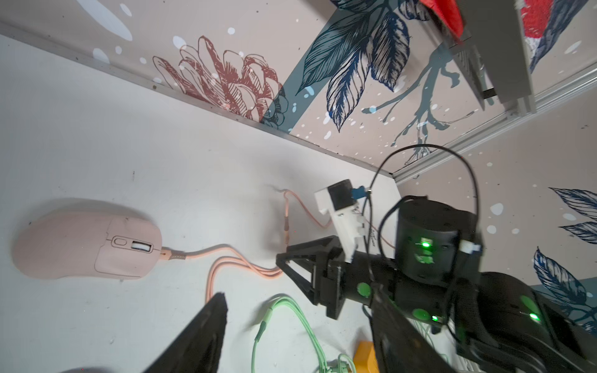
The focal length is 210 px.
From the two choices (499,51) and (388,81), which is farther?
(388,81)

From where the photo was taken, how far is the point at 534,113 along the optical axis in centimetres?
61.1

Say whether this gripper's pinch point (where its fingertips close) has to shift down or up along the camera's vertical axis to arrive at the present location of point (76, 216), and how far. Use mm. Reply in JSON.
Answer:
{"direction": "up", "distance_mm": 20}

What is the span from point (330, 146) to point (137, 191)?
0.498 m

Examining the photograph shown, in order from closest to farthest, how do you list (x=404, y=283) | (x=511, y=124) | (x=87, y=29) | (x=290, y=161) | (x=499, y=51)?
1. (x=404, y=283)
2. (x=499, y=51)
3. (x=87, y=29)
4. (x=290, y=161)
5. (x=511, y=124)

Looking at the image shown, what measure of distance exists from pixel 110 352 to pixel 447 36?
1.520 feet

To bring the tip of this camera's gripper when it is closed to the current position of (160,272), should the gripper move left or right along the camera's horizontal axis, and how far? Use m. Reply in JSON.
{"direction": "left", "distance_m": 0.161}

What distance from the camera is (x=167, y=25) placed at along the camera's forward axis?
310mm

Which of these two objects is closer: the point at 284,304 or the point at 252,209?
the point at 284,304

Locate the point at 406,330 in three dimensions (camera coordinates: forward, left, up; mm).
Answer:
(70, -37, -46)

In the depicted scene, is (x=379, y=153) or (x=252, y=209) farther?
(x=379, y=153)

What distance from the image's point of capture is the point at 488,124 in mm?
675

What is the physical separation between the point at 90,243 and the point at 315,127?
48.1cm

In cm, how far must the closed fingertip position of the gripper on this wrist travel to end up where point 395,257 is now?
16.9

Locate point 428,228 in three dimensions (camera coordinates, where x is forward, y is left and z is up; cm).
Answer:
(18.8, -11.8, -3.9)

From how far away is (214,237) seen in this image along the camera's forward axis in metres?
0.302

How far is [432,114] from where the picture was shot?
2.021 feet

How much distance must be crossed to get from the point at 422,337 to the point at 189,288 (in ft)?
0.875

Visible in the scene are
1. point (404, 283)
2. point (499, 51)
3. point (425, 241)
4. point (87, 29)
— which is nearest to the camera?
point (425, 241)

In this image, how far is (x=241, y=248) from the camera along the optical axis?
32.1 centimetres

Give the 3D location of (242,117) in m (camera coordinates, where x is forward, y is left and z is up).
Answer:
(0.470, 0.122, 0.137)

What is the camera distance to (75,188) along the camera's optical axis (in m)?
0.229

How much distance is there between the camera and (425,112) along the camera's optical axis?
23.67 inches

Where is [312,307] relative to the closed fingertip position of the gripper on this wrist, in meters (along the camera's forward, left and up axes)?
(0.261, -0.027, -0.148)

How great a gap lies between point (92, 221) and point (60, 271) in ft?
0.146

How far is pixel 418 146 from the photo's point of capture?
69.3cm

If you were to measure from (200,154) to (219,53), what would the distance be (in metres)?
0.168
